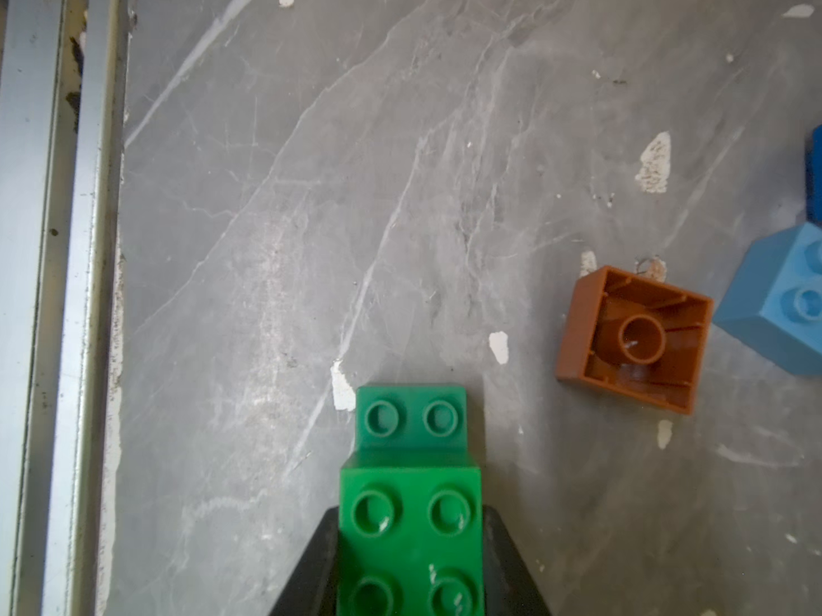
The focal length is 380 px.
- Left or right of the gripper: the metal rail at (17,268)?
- Left.
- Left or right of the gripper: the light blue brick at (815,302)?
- Right.
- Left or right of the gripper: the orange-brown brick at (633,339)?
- Right.
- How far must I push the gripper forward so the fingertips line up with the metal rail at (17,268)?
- About 5.8 cm.
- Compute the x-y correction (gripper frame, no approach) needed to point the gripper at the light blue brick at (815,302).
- 12.0 cm to the right and 4.1 cm up.
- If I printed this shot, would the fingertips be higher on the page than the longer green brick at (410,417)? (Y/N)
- N.
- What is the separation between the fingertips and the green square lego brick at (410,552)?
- About 1.4 cm.
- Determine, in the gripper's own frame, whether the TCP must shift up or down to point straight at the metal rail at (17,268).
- Up.
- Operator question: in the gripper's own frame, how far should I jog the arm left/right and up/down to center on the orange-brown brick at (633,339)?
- 6.7 cm to the right and 3.1 cm up.
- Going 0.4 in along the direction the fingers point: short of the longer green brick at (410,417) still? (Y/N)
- Y.
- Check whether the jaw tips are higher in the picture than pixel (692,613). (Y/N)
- Y.
